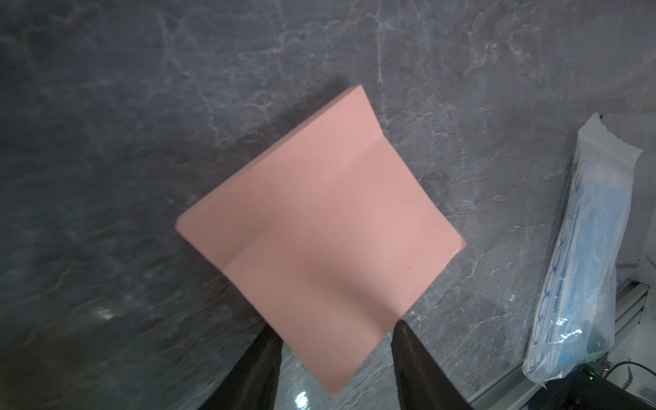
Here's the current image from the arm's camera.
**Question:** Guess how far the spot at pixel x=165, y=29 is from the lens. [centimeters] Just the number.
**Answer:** 6.6

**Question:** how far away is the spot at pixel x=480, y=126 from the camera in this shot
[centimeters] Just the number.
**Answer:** 13.7

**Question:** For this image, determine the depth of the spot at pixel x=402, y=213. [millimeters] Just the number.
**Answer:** 95

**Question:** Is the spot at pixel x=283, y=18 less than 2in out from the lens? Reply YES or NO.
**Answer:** NO.

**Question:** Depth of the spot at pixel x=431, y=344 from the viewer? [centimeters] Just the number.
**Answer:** 15.1

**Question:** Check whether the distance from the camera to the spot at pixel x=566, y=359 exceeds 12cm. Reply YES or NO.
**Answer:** YES.

